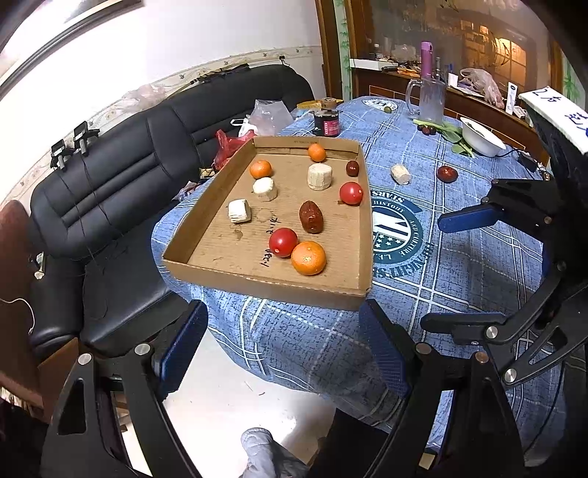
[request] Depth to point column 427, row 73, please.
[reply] Roughly 74.6cm.
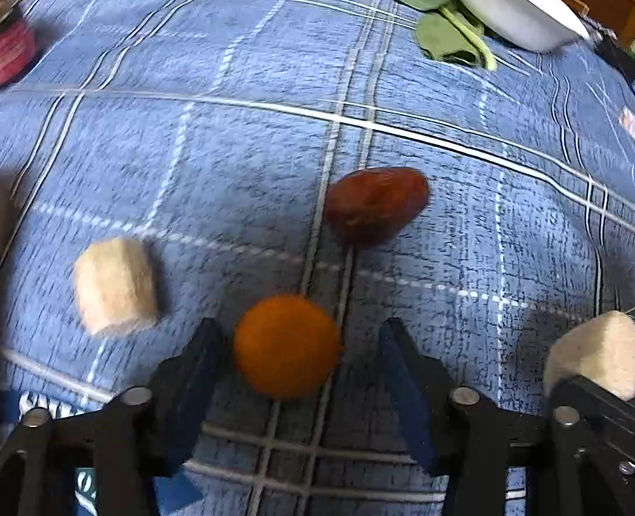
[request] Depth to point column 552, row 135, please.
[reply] Roughly 19.7cm.
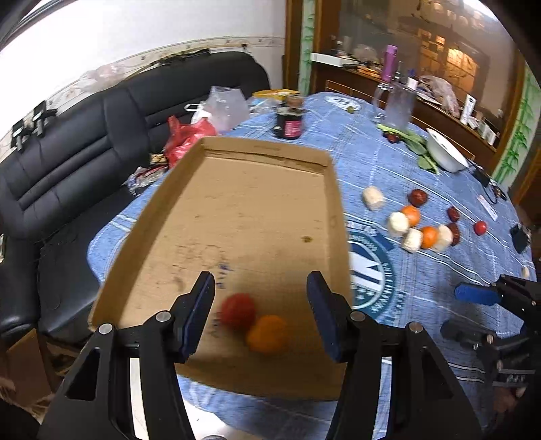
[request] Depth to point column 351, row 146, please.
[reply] Roughly 38.2cm.
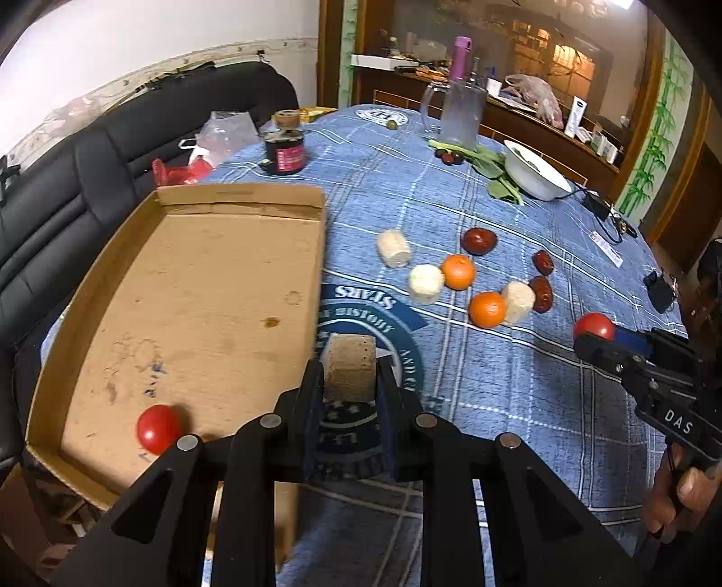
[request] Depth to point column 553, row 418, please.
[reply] Roughly 16.5cm.
